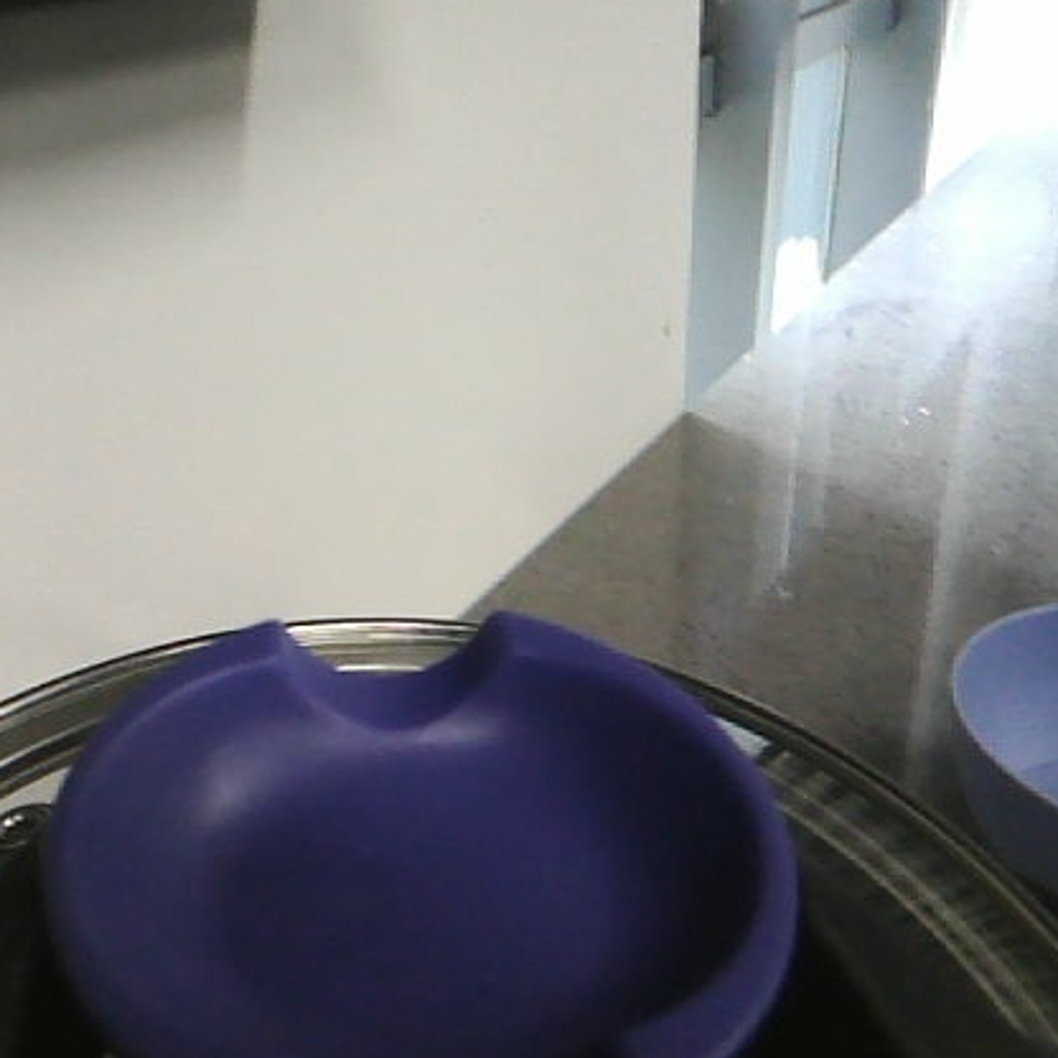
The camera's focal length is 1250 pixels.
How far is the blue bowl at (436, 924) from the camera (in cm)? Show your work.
Actual span ≈ 5.7 cm
Edge pixels: (50, 914), (794, 882)
Span in the image = √((794 - 50)² + (914 - 882)²) = 745 px
Depth = focal length · actual span / span in the image = 1250 · 5.7 / 745 = 9.6 cm
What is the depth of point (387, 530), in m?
0.548
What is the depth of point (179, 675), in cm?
11.7
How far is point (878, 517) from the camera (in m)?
0.686
